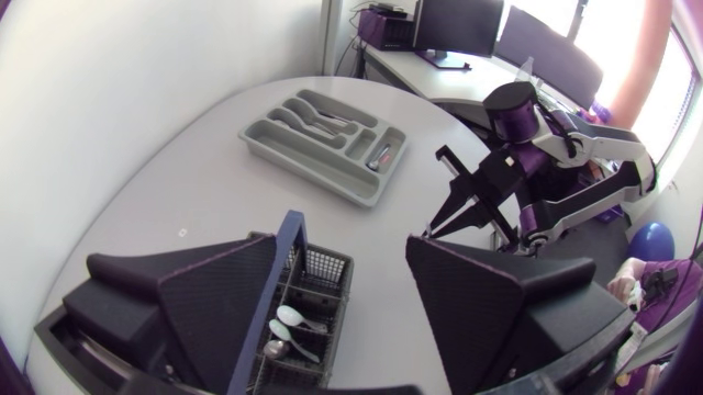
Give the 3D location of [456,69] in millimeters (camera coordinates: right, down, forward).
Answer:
(657, -624, 1214)

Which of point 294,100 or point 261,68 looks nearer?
point 294,100

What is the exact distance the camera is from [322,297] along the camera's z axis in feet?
0.973

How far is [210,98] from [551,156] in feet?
2.877

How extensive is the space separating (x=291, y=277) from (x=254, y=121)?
42.4cm

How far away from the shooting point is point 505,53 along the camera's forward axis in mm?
1215

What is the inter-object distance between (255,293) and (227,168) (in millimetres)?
526

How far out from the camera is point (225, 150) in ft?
1.939

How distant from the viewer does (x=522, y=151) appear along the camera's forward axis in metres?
0.245

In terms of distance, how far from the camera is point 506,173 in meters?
0.218

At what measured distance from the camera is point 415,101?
86.4cm

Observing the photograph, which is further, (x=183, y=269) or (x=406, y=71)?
(x=406, y=71)

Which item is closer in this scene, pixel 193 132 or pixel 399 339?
pixel 399 339

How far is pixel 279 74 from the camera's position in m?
1.030

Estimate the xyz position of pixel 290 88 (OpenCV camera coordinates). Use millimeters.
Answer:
(-179, -322, 831)

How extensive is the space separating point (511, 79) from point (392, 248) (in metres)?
1.658

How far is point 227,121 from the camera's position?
676 mm

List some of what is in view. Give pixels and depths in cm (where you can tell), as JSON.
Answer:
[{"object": "basket", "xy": [313, 288]}, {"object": "organizer", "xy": [288, 159], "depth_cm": 51.8}]
